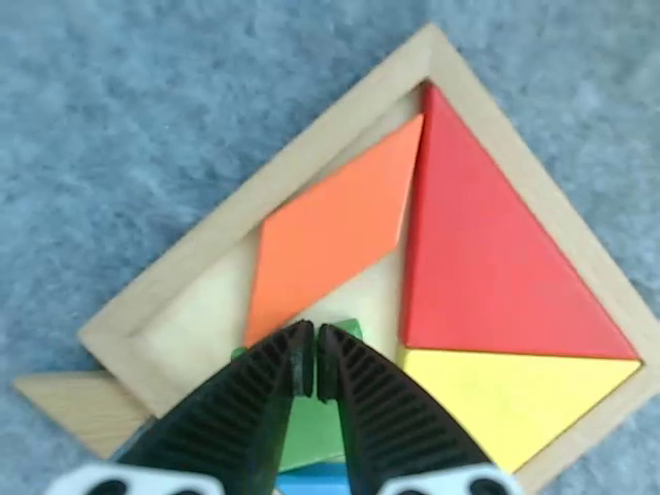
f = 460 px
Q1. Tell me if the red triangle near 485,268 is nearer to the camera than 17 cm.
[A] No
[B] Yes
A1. [B] Yes

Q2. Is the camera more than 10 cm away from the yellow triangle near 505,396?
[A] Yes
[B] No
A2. [A] Yes

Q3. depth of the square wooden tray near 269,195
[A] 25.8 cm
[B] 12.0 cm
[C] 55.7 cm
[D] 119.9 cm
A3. [B] 12.0 cm

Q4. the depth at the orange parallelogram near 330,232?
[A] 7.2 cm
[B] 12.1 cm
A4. [B] 12.1 cm

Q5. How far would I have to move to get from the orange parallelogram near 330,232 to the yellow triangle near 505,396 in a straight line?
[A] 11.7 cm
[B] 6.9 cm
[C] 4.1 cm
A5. [B] 6.9 cm

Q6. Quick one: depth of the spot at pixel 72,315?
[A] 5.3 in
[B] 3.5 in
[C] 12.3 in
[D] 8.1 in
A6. [A] 5.3 in

